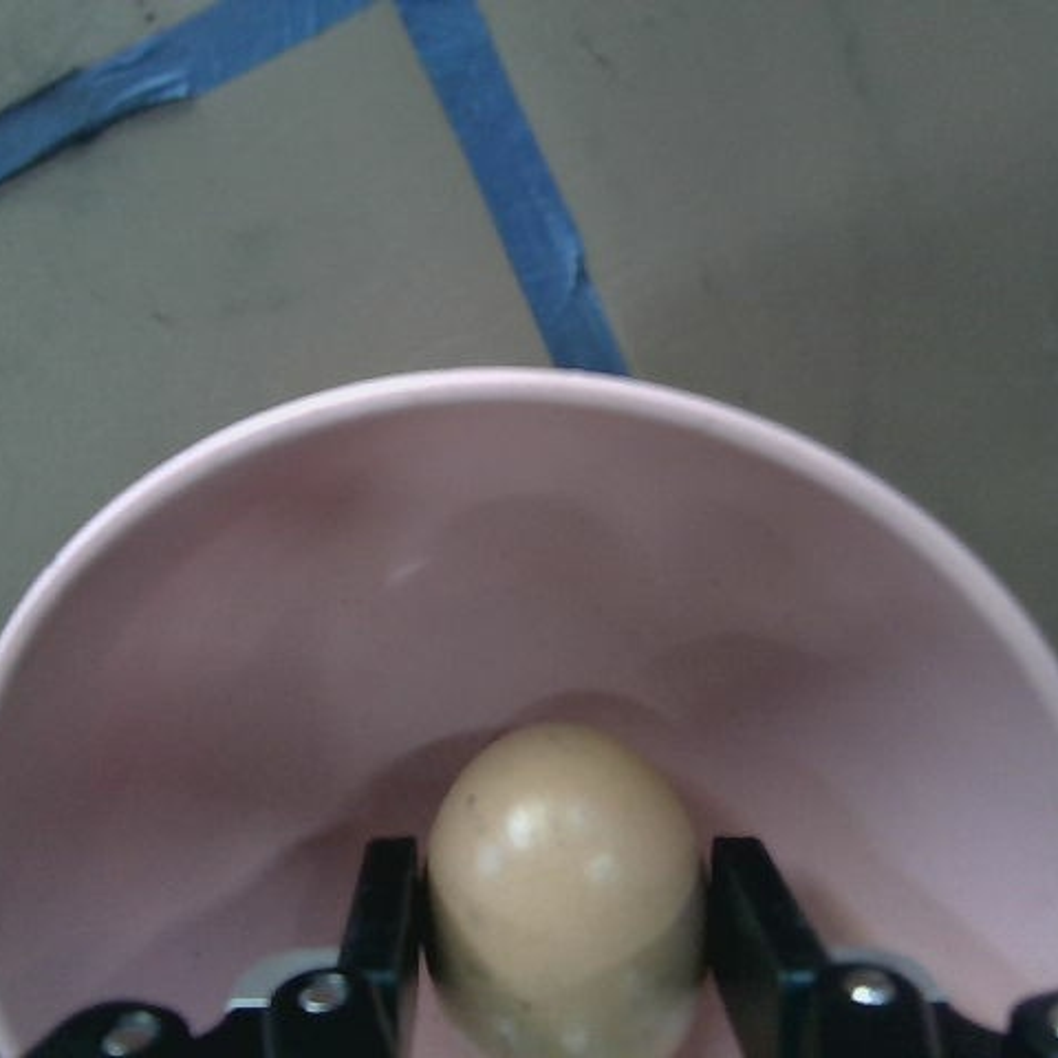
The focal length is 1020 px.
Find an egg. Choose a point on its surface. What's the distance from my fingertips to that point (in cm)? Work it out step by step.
Where the fingertips would meet: at (563, 898), depth ≈ 16.0 cm
Egg: at (563, 953), depth ≈ 13.2 cm
Ahead = object depth − fingertip depth = 13.2 − 16.0 = -2.8 cm
Right of the fingertips ≈ -0.2 cm
Down from the fingertips ≈ -0.3 cm
Total distance = √(ahead² + right² + down²) = √((-2.8)² + (-0.2)² + (-0.3)²) = 2.8 cm
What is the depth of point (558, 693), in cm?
16.3
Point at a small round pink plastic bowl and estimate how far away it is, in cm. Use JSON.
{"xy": [245, 682], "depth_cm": 16.0}
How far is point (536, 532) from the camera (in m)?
0.151
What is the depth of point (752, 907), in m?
0.134
